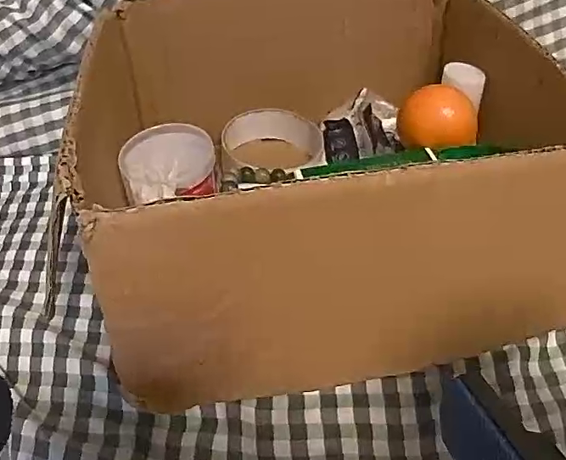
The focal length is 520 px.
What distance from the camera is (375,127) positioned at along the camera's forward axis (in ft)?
1.301

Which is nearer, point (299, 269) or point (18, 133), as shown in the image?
point (299, 269)

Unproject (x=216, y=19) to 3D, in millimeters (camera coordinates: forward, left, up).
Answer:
(374, 48, 161)

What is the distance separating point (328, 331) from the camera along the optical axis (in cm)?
23.5

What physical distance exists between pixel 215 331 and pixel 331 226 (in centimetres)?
6.8

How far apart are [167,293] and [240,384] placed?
6.3cm

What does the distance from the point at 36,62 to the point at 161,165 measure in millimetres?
195

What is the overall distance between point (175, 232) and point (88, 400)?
15.0 centimetres

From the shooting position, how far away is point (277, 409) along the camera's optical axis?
289 millimetres

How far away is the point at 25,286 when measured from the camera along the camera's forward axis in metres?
0.349

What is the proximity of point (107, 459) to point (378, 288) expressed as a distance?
0.173 m

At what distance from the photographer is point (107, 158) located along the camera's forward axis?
0.285 m

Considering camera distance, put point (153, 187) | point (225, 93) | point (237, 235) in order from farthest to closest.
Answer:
point (225, 93), point (153, 187), point (237, 235)

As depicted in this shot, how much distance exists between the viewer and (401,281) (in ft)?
0.754

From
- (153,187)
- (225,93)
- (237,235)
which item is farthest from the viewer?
(225,93)

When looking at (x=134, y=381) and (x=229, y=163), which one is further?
(x=229, y=163)

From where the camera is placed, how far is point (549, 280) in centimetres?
24.9

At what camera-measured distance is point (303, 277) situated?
0.720 ft

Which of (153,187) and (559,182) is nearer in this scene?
(559,182)

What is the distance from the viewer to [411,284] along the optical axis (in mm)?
232

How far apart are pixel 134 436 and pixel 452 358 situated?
0.180 metres

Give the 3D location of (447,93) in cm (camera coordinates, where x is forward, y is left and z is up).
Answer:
(32.3, -11.0, 8.8)

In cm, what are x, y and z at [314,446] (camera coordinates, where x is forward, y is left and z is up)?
(27.2, -1.9, -12.0)
